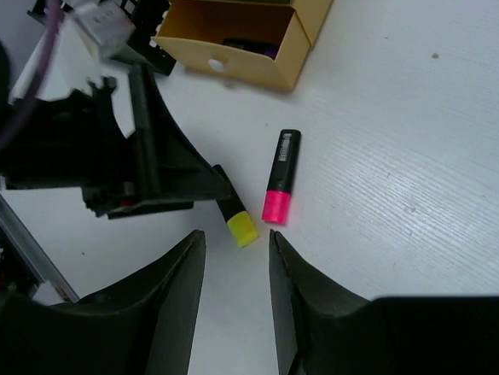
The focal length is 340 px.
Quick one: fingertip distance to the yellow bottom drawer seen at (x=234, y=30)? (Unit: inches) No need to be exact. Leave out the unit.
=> 15
